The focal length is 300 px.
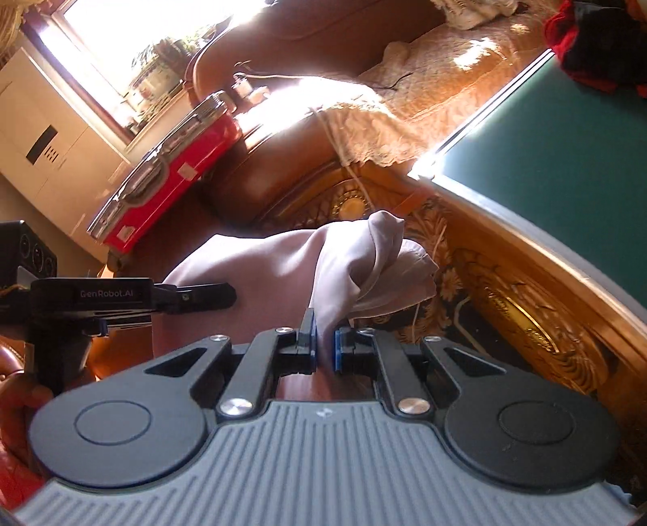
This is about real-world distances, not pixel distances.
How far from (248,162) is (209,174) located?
126 millimetres

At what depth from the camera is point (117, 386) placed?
0.176 feet

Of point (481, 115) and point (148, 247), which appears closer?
point (481, 115)

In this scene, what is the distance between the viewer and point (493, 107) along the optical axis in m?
0.415

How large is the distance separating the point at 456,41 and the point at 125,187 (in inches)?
46.33

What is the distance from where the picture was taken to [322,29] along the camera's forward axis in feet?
3.361

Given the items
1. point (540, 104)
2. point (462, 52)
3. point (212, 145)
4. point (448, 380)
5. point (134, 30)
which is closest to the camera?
point (448, 380)

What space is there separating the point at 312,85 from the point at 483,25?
30.78 inches

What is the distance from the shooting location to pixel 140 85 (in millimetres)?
1653

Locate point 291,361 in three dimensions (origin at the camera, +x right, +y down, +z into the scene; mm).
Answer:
(-11, 35, 89)

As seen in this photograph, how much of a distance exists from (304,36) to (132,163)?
1.279 m

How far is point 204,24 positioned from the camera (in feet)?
4.628

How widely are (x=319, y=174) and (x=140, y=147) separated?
1.428 metres

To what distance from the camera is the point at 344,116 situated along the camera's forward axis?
0.688 m

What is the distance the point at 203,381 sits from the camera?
6.5 centimetres

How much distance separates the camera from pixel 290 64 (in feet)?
3.457

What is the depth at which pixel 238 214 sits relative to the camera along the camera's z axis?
30.11 inches

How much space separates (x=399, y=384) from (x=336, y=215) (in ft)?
2.625

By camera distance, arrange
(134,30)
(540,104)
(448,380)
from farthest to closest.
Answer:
(134,30)
(540,104)
(448,380)

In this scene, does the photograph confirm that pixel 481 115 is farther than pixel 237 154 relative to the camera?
No

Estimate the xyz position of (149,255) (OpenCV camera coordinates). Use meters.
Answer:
(-0.449, 0.014, 0.660)

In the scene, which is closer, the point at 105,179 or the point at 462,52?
the point at 462,52

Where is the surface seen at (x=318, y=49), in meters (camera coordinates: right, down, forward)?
(-0.038, -0.831, 1.046)
